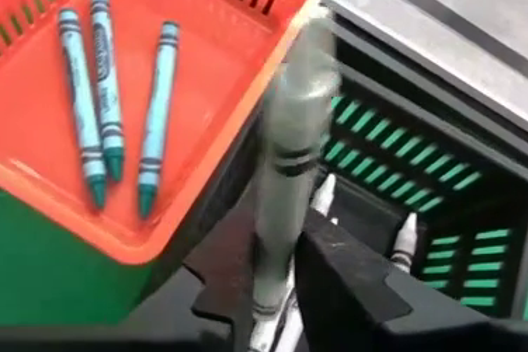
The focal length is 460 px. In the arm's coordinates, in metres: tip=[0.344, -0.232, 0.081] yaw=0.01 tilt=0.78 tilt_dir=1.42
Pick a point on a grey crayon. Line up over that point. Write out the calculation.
Grey crayon: pixel (287, 166)
Going straight down, the gripper lands at: (283, 232)
Error right in the picture ~ -0.009 m
Error up in the picture ~ 0.002 m
Picture right, in the arm's axes = (cos(yaw), sin(yaw)) = (cos(0.01), sin(0.01)) = (1.000, 0.010)
Picture up, in the arm's axes = (-sin(yaw), cos(yaw)) = (-0.010, 1.000)
Move = error right * picture right + error up * picture up = -0.009 * (1.000, 0.010) + 0.002 * (-0.010, 1.000) = (-0.009, 0.002) m
Goal = tip + move = (0.344, -0.232) + (-0.009, 0.002) = (0.335, -0.230) m
Distance to move = sqrt((-0.009)**2 + 0.002**2) = 0.009 m
Lined up to begin with (within 0.02 m)? 0.009 < 0.02, so yes
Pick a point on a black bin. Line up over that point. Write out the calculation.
Black bin: pixel (431, 209)
Going straight down, the gripper lands at: (283, 232)
Error right in the picture ~ 0.085 m
Error up in the picture ~ 0.031 m
Picture right, in the arm's axes = (cos(yaw), sin(yaw)) = (cos(0.01), sin(0.01)) = (1.000, 0.010)
Picture up, in the arm's axes = (-sin(yaw), cos(yaw)) = (-0.010, 1.000)
Move = error right * picture right + error up * picture up = 0.085 * (1.000, 0.010) + 0.031 * (-0.010, 1.000) = (0.085, 0.032) m
Goal = tip + move = (0.344, -0.232) + (0.085, 0.032) = (0.429, -0.200) m
Distance to move = sqrt(0.085**2 + 0.032**2) = 0.091 m
Lined up to begin with (within 0.02 m)? 0.091 >= 0.02, so no
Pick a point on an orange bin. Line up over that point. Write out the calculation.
Orange bin: pixel (17, 46)
Going straight down, the gripper lands at: (283, 232)
Error right in the picture ~ -0.097 m
Error up in the picture ~ 0.092 m
Picture right, in the arm's axes = (cos(yaw), sin(yaw)) = (cos(0.01), sin(0.01)) = (1.000, 0.010)
Picture up, in the arm's axes = (-sin(yaw), cos(yaw)) = (-0.010, 1.000)
Move = error right * picture right + error up * picture up = -0.097 * (1.000, 0.010) + 0.092 * (-0.010, 1.000) = (-0.098, 0.091) m
Goal = tip + move = (0.344, -0.232) + (-0.098, 0.091) = (0.246, -0.141) m
Distance to move = sqrt((-0.098)**2 + 0.091**2) = 0.134 m
Lined up to begin with (within 0.02 m)? 0.134 >= 0.02, so no
